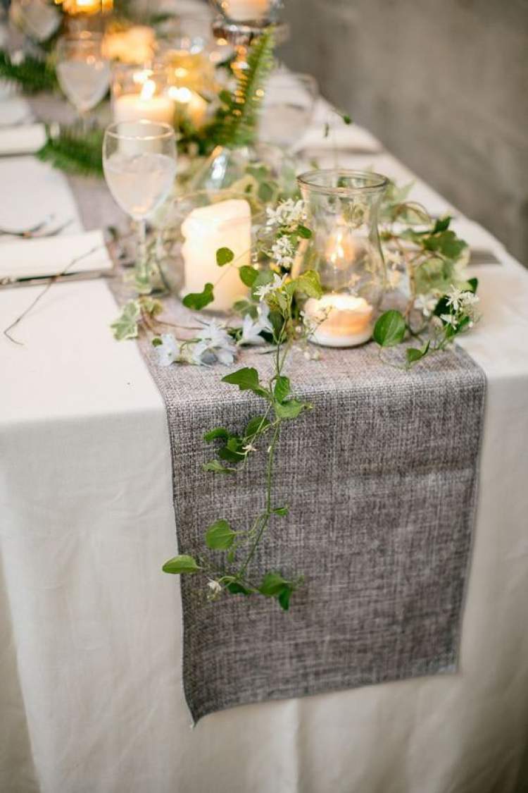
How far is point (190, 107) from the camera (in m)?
1.57
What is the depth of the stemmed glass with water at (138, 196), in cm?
112.2
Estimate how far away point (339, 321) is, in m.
1.02
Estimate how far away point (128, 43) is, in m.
2.08
